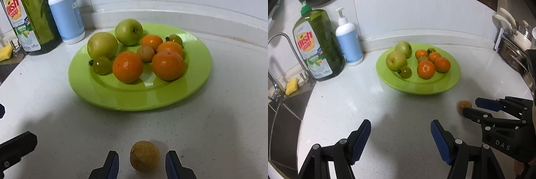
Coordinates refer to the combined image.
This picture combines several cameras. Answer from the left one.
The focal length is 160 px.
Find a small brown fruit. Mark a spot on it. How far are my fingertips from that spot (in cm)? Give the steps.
Where the fingertips would meet: at (143, 155), depth: about 12.9 cm
Small brown fruit: at (144, 155), depth: about 13.5 cm
Forward = object depth - fingertip depth = 13.5 - 12.9 = 0.6 cm
Right of the fingertips: about 0.1 cm
Down from the fingertips: about 0.1 cm
Straight-line distance = sqrt(forward^2 + right^2 + down^2) = sqrt(0.6^2 + 0.1^2 + 0.1^2) = 0.6 cm
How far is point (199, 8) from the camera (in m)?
0.270
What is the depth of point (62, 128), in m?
0.187
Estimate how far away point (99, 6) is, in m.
0.320
